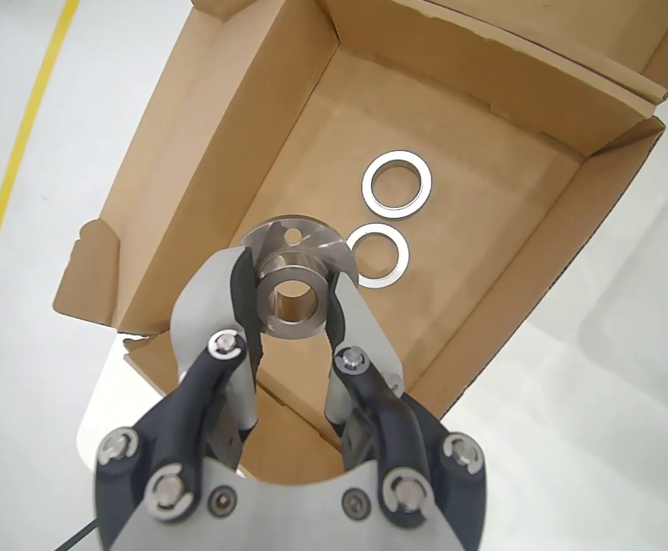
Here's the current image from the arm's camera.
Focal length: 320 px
If you stretched a string from the surface at [14, 501] straight to the surface at [173, 249], how long would it be? ~242 centimetres
How far back from the lens is the surface at [173, 249]? ~25 centimetres
what depth is the surface at [449, 233] at ~25 centimetres
Give the depth of the surface at [410, 114] relative to the camera. ~25 centimetres
I want to know how far the surface at [561, 392] is from the camera. ~24 centimetres
